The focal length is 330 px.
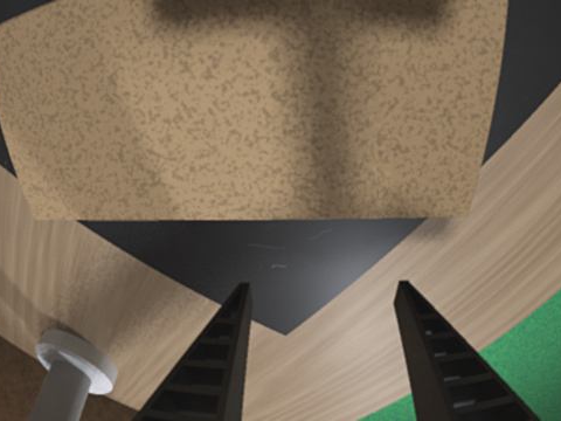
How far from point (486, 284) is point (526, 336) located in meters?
1.567

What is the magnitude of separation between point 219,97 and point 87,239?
0.170m

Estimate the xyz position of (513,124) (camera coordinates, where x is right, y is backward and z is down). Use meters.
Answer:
(0.119, -0.138, -0.045)

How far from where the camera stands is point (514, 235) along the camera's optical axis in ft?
0.578

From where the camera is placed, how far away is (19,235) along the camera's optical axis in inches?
7.73

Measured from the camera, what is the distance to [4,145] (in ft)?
0.515

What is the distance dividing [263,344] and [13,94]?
0.739 feet

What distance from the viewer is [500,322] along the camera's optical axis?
22.5 cm

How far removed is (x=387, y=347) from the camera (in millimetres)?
240

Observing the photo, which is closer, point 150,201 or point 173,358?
point 150,201

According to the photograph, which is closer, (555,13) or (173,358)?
(555,13)

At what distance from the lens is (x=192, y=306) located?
0.220 metres

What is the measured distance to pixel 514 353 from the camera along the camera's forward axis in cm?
131.3

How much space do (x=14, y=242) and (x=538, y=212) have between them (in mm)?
369

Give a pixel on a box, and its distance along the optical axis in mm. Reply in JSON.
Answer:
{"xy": [248, 107], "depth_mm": 74}

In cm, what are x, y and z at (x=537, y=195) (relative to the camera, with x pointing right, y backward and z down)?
(15.4, -16.0, -0.9)

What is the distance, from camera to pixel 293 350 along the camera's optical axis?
24.3 cm

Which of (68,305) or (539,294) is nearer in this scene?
(539,294)
